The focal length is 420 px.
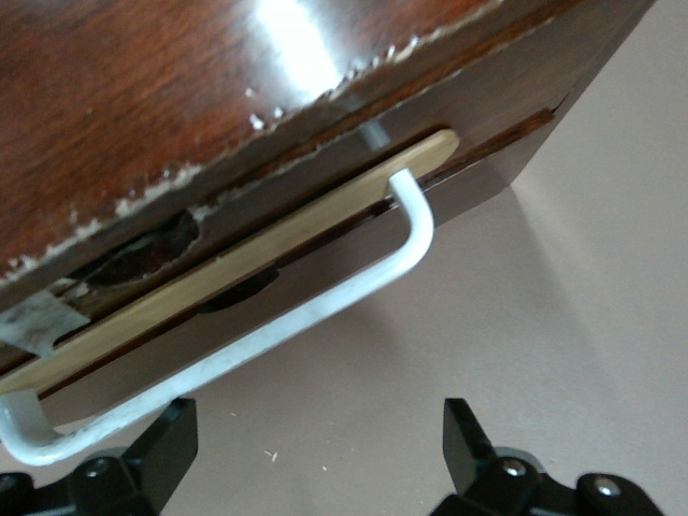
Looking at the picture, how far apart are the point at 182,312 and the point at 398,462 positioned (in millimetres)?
184

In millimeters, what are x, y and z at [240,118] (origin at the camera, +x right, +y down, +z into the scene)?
(-23, -31, 90)

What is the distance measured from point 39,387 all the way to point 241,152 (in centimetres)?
12.3

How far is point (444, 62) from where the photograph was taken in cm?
9.8

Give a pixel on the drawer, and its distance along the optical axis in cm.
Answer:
(270, 254), 14.4 cm

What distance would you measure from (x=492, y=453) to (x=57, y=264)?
12.1 cm

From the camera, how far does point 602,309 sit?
0.894ft

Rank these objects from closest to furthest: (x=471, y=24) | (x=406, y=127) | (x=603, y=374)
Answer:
(x=471, y=24)
(x=406, y=127)
(x=603, y=374)

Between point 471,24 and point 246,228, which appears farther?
point 246,228

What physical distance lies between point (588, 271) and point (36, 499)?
0.300 m

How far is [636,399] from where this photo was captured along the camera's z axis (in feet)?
0.855

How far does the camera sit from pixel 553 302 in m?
0.277

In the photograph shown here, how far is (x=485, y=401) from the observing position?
0.271 meters

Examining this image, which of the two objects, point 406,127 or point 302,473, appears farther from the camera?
point 302,473

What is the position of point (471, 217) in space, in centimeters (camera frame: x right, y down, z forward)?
(8.7, -3.2, 29.3)

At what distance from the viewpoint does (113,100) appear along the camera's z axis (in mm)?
95

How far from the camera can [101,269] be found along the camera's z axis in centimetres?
10.7

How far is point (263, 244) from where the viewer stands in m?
0.136
